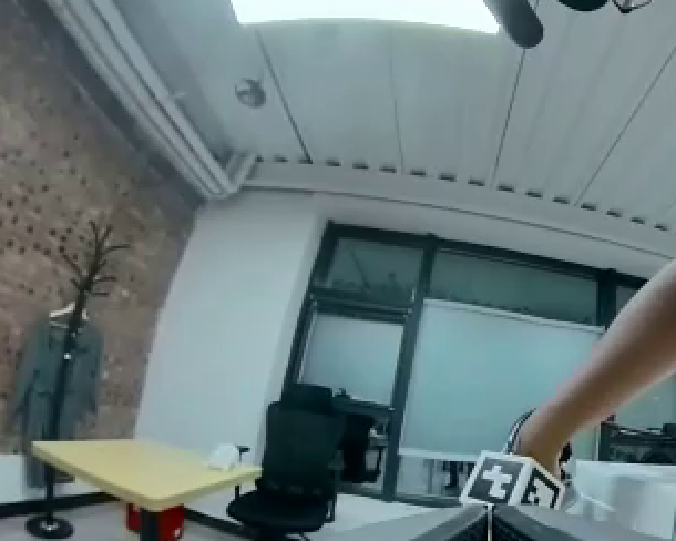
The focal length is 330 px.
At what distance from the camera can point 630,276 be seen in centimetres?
231.4

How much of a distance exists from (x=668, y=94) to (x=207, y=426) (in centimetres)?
366.1

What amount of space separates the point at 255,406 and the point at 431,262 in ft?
5.883

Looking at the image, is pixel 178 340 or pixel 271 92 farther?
pixel 178 340

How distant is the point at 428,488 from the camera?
7.155ft

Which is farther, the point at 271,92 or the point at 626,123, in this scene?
the point at 271,92

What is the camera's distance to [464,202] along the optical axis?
257.0cm

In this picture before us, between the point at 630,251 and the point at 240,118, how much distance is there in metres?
3.312

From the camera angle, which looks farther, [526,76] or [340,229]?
[340,229]

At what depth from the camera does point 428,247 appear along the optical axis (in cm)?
290.4

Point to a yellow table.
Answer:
(140,475)

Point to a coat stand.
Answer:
(72, 315)

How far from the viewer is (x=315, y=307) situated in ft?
9.648

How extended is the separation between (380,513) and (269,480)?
0.776 meters

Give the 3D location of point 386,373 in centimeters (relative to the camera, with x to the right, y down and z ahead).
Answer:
(34.7, 79.8, 256.6)

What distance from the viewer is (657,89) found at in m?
1.220

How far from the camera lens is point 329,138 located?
2713 mm

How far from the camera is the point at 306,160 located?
3.070m

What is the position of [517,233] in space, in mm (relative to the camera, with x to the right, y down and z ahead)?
(1399, -350, 2473)

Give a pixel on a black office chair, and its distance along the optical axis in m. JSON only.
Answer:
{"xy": [302, 453], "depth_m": 1.996}
